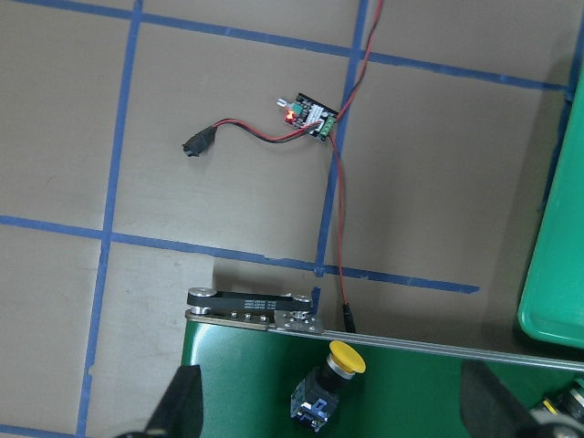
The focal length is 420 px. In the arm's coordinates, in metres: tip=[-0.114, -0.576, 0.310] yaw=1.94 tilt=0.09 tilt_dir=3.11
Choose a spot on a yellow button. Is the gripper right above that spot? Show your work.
Yellow button: at (345, 356)
Spot straight below the gripper: (298, 264)
Error right in the picture ≈ 0.037 m
Error up in the picture ≈ -0.072 m
Picture right, in the arm's axes = (cos(yaw), sin(yaw)) = (cos(1.94), sin(1.94)) = (-0.361, 0.933)
Picture up, in the arm's axes = (-sin(yaw), cos(yaw)) = (-0.933, -0.361)
Move = error right × picture right + error up × picture up = 0.037 × (-0.361, 0.933) + (-0.072) × (-0.933, -0.361) = (0.054, 0.061) m
Goal = tip + move = (-0.114, -0.576) + (0.054, 0.061) = (-0.060, -0.515) m
Distance to move = √(0.054² + 0.061²) = 0.081 m
Lined up (within 0.02 m)? 0.081 ≥ 0.02, so no
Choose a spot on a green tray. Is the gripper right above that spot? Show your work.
Green tray: at (552, 301)
Spot straight below the gripper: (298, 264)
Error right in the picture ≈ 0.288 m
Error up in the picture ≈ -0.049 m
Picture right, in the arm's axes = (cos(yaw), sin(yaw)) = (cos(1.94), sin(1.94)) = (-0.361, 0.933)
Picture up, in the arm's axes = (-sin(yaw), cos(yaw)) = (-0.933, -0.361)
Move = error right × picture right + error up × picture up = 0.288 × (-0.361, 0.933) + (-0.049) × (-0.933, -0.361) = (-0.058, 0.286) m
Goal = tip + move = (-0.114, -0.576) + (-0.058, 0.286) = (-0.172, -0.290) m
Distance to move = √((-0.058)² + 0.286²) = 0.292 m
Lined up (within 0.02 m)? 0.292 ≥ 0.02, so no
